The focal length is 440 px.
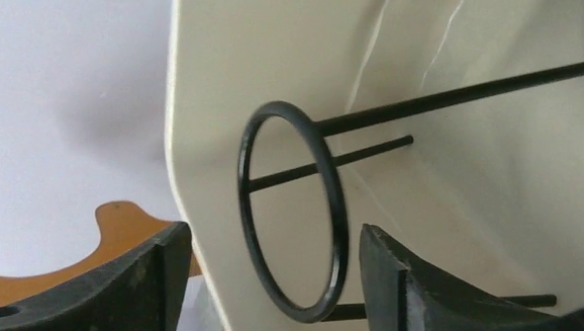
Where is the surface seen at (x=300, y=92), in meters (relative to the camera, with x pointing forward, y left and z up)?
(0.242, -0.005, 0.040)

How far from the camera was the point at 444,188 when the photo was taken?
0.260 meters

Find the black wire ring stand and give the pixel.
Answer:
(462, 95)

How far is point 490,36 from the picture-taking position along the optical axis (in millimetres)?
221

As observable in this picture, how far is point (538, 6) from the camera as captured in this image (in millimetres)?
199

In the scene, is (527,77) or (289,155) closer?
(527,77)

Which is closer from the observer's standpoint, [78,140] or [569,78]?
[569,78]

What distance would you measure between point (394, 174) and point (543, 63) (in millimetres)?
102

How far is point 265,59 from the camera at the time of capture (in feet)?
0.714

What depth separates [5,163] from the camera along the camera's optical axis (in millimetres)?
410

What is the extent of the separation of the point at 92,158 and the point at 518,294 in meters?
0.398

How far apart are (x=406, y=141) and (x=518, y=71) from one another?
3.19 inches

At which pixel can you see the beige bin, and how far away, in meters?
(512, 204), 0.220 meters

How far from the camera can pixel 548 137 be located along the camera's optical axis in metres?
0.200

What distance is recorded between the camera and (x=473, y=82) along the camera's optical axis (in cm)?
23.3

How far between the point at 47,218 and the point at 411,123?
0.425m

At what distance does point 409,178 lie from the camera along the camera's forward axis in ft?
0.891

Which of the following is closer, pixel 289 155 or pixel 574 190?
pixel 574 190

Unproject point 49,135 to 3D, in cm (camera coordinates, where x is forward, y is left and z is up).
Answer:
(40.1, 22.3, 2.8)
